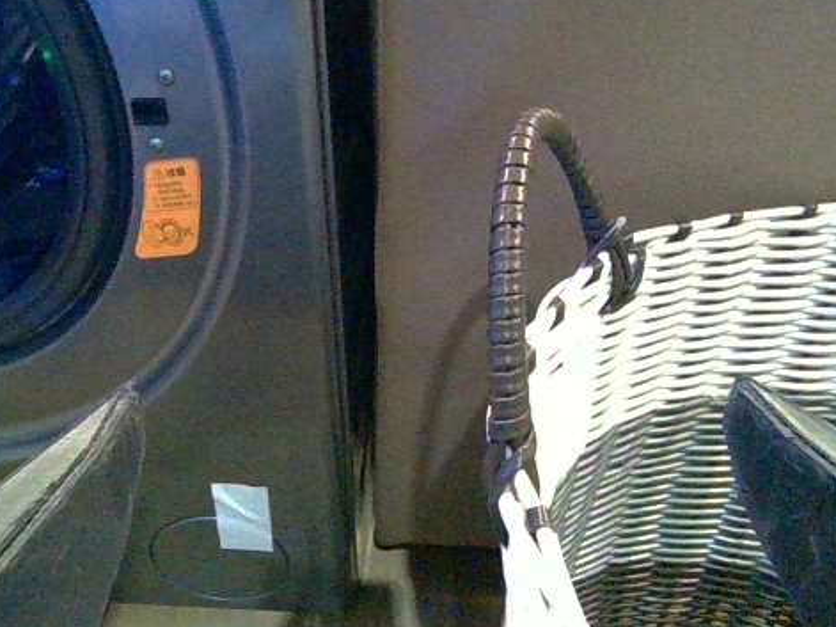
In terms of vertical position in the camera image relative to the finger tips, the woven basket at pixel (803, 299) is further up.
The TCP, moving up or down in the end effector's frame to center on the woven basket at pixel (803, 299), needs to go 14 centimeters down.
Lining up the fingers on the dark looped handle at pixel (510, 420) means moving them 3 centimeters to the right and 7 centimeters down.
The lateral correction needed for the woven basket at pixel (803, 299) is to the right.
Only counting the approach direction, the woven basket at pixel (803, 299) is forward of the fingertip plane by 23 centimeters.
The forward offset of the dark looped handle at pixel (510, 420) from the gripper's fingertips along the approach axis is 7 centimeters.
